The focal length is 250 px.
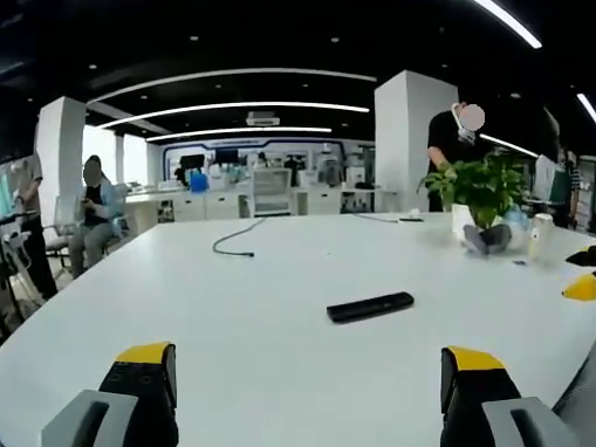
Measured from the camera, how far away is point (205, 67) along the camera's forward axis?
2708mm

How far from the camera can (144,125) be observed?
15.017 feet

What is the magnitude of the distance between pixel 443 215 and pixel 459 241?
52.2cm

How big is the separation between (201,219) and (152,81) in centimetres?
232.9

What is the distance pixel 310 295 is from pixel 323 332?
0.114m

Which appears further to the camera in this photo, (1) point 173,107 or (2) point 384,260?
(1) point 173,107

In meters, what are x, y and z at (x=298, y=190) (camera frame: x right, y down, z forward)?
(-0.001, -0.403, 2.991)

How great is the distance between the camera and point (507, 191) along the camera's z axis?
0.558 m

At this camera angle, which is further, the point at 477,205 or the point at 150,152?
the point at 150,152

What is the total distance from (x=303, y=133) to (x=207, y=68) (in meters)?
2.988

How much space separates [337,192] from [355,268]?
92.34 inches

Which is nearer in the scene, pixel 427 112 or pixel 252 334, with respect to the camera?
pixel 252 334

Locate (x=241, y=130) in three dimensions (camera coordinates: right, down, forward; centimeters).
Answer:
(-129.3, -211.0, 526.3)

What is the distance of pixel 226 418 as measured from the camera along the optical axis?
0.587ft

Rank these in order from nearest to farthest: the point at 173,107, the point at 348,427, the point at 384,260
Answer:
the point at 348,427
the point at 384,260
the point at 173,107

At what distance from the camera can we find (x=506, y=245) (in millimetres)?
558

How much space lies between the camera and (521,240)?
0.553 m

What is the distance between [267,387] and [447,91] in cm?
386.2

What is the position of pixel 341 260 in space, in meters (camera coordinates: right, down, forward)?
(0.109, 0.093, 0.612)

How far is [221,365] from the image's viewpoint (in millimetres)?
257

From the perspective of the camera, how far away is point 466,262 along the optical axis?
1.759 ft

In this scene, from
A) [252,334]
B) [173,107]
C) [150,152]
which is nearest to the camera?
[252,334]

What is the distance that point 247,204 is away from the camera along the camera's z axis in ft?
8.861
